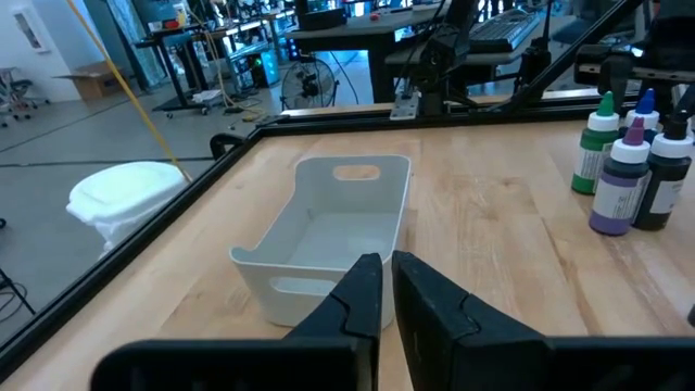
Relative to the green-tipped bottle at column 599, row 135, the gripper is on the left.
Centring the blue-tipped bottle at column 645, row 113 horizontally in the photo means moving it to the left.
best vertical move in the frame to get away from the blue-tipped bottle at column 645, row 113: down
